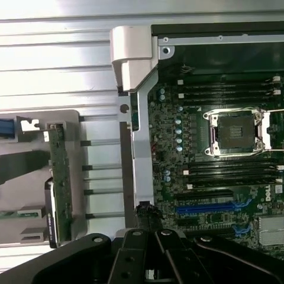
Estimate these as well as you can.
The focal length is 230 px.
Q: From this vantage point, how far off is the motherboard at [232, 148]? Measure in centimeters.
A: 36.5
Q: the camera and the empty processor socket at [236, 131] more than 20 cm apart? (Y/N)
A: Y
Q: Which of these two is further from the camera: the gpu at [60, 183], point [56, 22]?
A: point [56, 22]
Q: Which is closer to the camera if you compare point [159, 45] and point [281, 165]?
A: point [159, 45]
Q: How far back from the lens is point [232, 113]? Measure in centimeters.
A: 36.4
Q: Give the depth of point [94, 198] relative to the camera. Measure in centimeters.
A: 37.8
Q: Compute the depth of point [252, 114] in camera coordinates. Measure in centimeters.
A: 36.4
